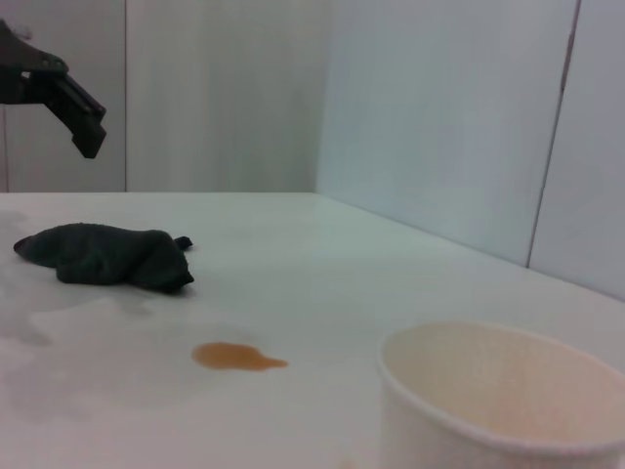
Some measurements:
> Of the stain at pixel <220, 356> and the cloth, which is a longer way from the camera?
the cloth
> Does the cloth surpass 100 millimetres in width? Return a boolean.
false
